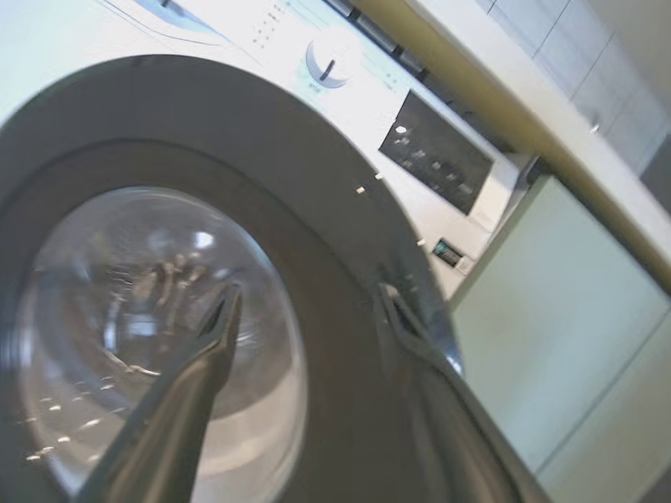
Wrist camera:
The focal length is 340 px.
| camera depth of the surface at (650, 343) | 60.2 centimetres |
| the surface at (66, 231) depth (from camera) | 32.4 centimetres |
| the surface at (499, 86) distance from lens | 36.2 centimetres |
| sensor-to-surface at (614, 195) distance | 44.0 centimetres |
